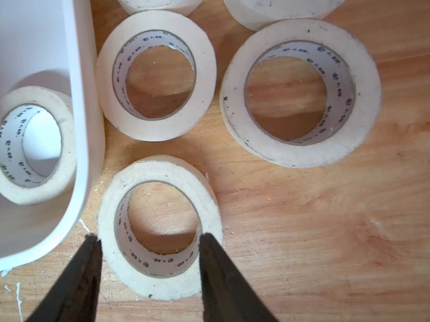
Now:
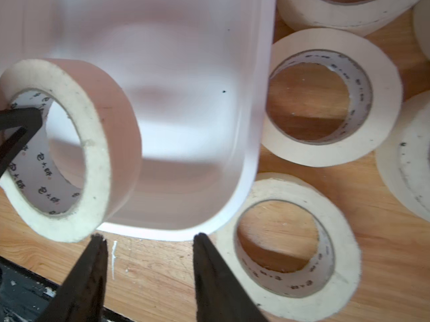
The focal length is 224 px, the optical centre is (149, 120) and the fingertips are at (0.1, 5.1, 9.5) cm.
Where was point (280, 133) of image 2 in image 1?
[135, 117]
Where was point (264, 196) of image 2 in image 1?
[132, 182]
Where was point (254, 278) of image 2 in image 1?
[143, 269]
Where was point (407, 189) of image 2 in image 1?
[238, 137]
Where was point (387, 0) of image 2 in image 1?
out of view
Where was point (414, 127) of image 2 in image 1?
[229, 81]
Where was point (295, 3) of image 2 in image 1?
out of view
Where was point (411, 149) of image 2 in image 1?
[232, 101]
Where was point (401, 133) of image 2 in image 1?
[223, 89]
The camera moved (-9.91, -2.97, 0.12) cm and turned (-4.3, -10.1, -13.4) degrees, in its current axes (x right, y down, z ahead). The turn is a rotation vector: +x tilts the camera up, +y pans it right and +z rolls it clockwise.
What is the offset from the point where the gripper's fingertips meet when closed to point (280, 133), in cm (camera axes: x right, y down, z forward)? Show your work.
In image 1: (135, 117)
Lens distortion: small
With the camera's turn undone = (135, 117) rotated by (4.3, 10.1, 13.4) degrees = (177, 102)
Parallax in x = 177 - 280 = -103 px
Pixels from centre = 177 - 149 = 28 px
Depth = (focal length * move right - pixels from centre * move ahead) / parallax = (224 * (-9.91) - 28 * 0.12) / (-103) = (-2219.84 - 3.36) / (-103) = -2223.2 / (-103) = 21.6 cm
Right of the camera = (x - centre x) * depth / focal length = (280 - 149) * 21.6 / 224 = 12.6 cm
Down from the camera = (y - centre y) * depth / focal length = (133 - 120) * 21.6 / 224 = 1.3 cm
From the fingertips = (right, down, depth) - fingertips = (12.6, 1.3, 21.6) - (0.1, 5.1, 9.5) = (12.5, -3.8, 12.1) cm
Between the fingers? no
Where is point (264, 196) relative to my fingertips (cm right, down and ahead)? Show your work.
In image 1: (132, 182)
Lens distortion: small
With the camera's turn undone = (132, 182) rotated by (4.3, 10.1, 13.4) degrees = (159, 163)
Parallax in x = 159 - 264 = -105 px
Pixels from centre = 159 - 149 = 10 px
Depth = (focal length * move right - pixels from centre * move ahead) / parallax = (224 * (-9.91) - 10 * 0.12) / (-105) = (-2219.84 - 1.2) / (-105) = -2221.04 / (-105) = 21.2 cm
Right of the camera ≈ 11.0 cm
Down from the camera ≈ 6.7 cm
From the fingertips = (right, down, depth) - fingertips = (11.0, 6.7, 21.2) - (0.1, 5.1, 9.5) = (10.9, 1.6, 11.7) cm
Between the fingers? no
